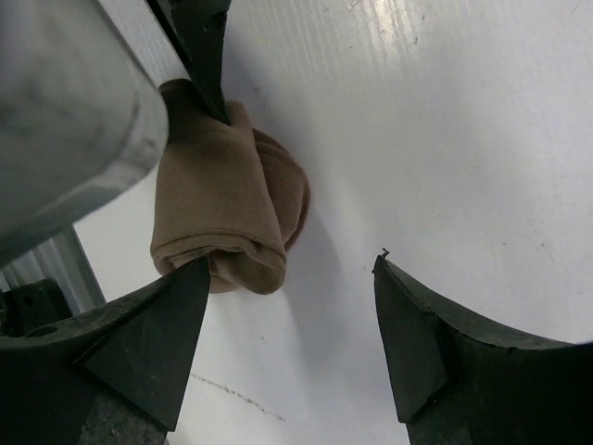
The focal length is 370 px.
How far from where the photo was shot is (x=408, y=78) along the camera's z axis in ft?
0.564

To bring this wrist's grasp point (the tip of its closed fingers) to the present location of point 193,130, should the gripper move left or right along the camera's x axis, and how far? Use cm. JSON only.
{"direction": "left", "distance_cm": 4.1}

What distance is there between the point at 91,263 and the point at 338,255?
154 millimetres

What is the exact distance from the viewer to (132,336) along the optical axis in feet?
0.273

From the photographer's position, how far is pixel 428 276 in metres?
0.189

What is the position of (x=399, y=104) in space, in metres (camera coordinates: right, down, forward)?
(0.046, -0.056, 0.175)

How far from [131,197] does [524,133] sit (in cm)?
20.9

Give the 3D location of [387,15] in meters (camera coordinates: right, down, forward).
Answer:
(0.039, -0.096, 0.168)

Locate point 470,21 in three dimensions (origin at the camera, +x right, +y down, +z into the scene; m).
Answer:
(0.075, -0.090, 0.163)

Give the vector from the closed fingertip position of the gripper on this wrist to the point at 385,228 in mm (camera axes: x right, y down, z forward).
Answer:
(48, -14, 39)

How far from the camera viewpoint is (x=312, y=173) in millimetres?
189

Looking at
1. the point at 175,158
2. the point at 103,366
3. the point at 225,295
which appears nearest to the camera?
the point at 103,366

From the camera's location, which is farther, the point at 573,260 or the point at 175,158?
the point at 573,260

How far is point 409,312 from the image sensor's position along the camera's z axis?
0.325ft

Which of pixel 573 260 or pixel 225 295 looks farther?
pixel 225 295

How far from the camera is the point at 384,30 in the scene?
0.557ft

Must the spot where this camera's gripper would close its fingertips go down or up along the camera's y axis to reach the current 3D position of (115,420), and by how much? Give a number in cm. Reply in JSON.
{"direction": "down", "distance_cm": 2.4}

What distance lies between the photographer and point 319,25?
174 mm

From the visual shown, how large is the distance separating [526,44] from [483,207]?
0.075 meters

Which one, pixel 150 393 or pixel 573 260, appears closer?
pixel 150 393

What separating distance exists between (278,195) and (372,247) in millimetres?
56

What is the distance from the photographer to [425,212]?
18.3 centimetres

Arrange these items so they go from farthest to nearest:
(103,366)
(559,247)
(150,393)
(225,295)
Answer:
1. (225,295)
2. (559,247)
3. (150,393)
4. (103,366)

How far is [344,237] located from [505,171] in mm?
84

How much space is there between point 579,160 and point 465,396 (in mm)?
153

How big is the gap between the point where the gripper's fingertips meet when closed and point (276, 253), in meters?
0.008

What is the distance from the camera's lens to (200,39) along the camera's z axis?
10.2 centimetres
